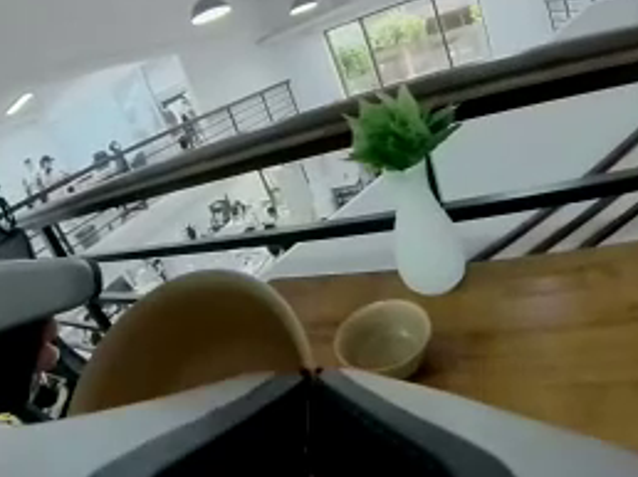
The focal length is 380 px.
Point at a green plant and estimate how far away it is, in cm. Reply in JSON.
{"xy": [399, 129], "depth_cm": 47.7}
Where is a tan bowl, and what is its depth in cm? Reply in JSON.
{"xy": [387, 337], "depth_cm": 49.1}
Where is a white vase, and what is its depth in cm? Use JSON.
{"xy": [431, 263], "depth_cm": 53.8}
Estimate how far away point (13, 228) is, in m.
1.061
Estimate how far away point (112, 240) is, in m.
4.820
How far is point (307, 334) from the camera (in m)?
0.578
